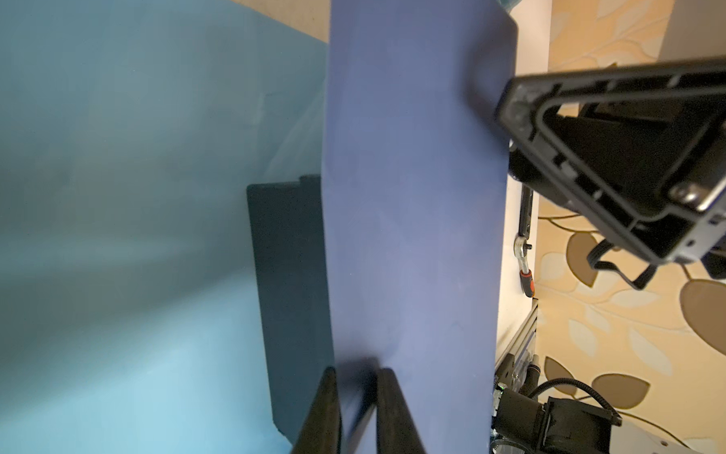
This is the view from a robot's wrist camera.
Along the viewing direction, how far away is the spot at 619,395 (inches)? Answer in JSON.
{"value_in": 22.6}
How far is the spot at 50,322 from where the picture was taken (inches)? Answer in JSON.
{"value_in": 3.4}
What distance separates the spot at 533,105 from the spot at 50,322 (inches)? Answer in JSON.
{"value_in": 7.0}
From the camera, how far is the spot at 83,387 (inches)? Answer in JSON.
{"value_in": 3.7}
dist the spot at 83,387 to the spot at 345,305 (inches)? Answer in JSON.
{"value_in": 3.9}
